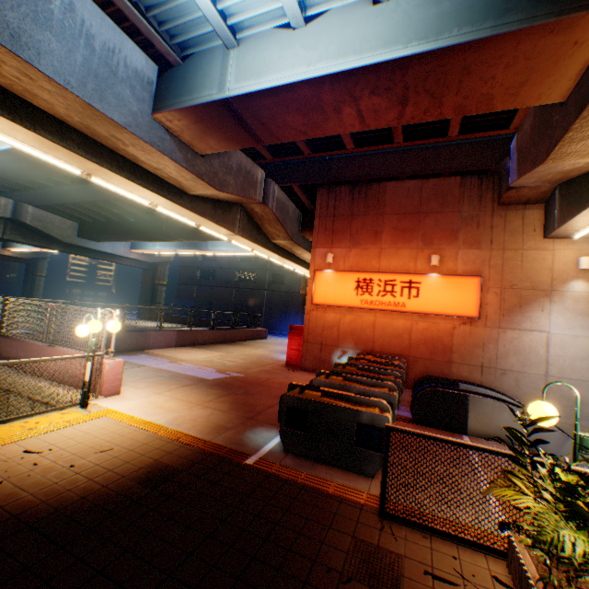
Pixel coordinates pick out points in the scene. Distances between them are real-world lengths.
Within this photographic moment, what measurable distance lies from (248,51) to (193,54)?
1.79 m

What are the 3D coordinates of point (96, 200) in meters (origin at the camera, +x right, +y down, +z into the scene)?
(-14.15, -6.73, 21.02)

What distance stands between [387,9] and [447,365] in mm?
10990

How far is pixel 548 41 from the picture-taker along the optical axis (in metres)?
5.05

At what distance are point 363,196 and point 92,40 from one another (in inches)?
409

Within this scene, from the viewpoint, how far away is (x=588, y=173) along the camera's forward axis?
26.1ft

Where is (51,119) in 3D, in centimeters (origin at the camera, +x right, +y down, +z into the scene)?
(-594, -428, 719)

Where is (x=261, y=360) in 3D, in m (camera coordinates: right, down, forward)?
(-1.70, 3.42, 15.31)

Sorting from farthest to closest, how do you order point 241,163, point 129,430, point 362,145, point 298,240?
point 298,240 → point 241,163 → point 362,145 → point 129,430

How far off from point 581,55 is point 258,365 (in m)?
13.2

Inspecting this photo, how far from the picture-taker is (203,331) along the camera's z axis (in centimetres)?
1884

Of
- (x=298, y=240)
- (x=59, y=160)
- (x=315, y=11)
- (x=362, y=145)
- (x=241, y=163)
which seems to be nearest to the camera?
(x=315, y=11)

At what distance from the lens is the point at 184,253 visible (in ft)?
99.4

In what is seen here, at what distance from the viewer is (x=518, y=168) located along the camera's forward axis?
8.97 meters

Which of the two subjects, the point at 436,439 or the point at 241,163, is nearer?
the point at 436,439

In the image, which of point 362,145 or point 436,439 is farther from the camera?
point 362,145

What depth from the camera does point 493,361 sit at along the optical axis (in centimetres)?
1097

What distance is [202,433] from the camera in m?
5.98

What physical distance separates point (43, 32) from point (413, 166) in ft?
40.5

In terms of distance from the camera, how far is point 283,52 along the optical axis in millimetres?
6664

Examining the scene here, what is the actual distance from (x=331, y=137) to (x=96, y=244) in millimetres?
26904

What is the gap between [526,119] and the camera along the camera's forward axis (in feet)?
28.0

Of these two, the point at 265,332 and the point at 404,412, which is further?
the point at 265,332
